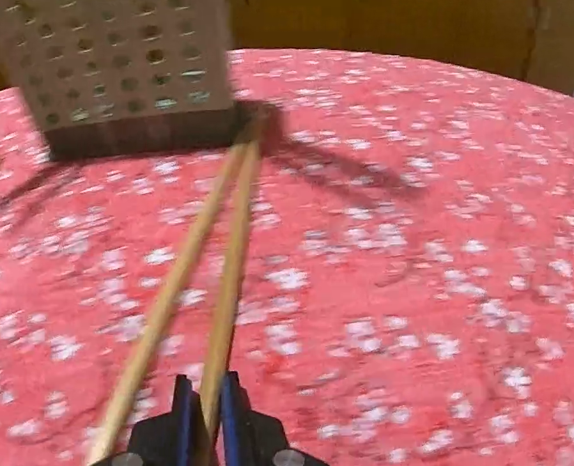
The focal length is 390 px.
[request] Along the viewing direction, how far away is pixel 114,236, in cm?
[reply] 17.3 cm
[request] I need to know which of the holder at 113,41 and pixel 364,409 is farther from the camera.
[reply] the holder at 113,41
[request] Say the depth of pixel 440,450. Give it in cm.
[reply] 11.0 cm
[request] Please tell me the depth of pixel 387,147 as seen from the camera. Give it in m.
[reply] 0.230 m
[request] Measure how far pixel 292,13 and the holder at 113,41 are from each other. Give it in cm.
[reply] 122.1 cm
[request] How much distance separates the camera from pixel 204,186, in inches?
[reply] 7.8 in
